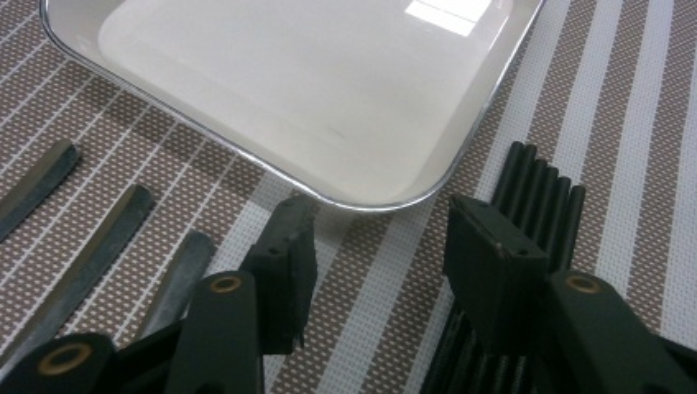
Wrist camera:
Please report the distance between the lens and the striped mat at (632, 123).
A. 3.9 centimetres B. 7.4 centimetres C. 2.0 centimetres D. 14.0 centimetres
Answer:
D. 14.0 centimetres
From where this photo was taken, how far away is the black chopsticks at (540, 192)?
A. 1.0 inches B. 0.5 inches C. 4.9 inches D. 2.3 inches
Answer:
C. 4.9 inches
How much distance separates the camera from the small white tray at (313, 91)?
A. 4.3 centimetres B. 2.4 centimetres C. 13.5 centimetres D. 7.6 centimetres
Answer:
C. 13.5 centimetres
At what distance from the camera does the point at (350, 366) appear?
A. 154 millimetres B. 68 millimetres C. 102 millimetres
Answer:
C. 102 millimetres
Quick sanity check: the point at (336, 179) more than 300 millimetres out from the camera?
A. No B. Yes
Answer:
A. No
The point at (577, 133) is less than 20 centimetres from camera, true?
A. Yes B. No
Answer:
A. Yes
